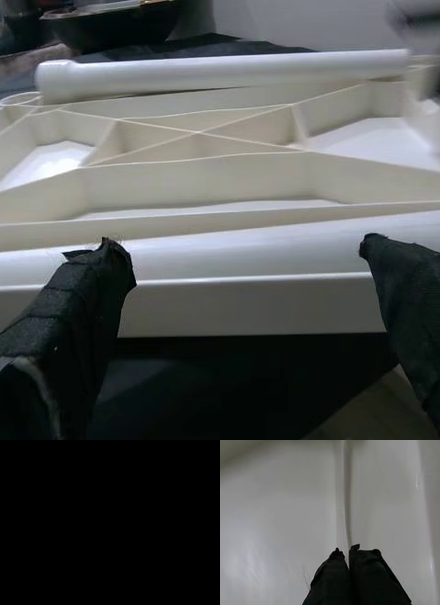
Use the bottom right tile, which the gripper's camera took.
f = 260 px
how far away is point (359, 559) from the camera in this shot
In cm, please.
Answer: 8.8 cm.
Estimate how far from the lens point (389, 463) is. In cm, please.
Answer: 16.4 cm.
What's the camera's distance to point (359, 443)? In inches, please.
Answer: 6.6 in.
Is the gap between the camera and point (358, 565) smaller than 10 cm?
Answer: Yes.
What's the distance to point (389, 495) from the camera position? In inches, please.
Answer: 6.1 in.
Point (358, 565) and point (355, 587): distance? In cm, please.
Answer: 0.9 cm.
